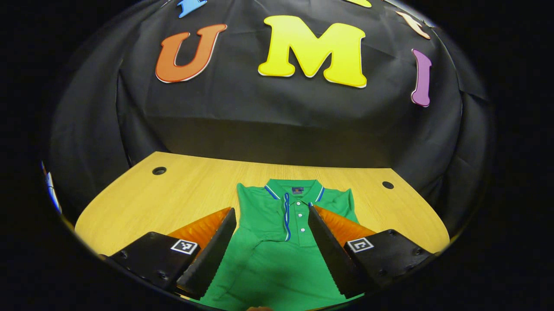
**Is the green shirt at (x=277, y=259) further away from the camera than the collar at (x=294, y=189)?**
no

**The point at (x=328, y=72) or the point at (x=277, y=243), farther from camera?**
point at (x=328, y=72)

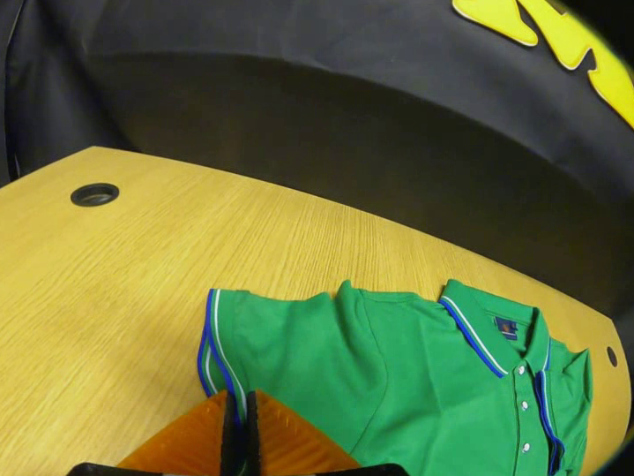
**Is the sleeve at (x=258, y=351) further away from the camera than the point at (x=467, y=337)?**
no

**The shirt at (x=436, y=390) or the point at (x=108, y=94), farther from camera?**
point at (x=108, y=94)

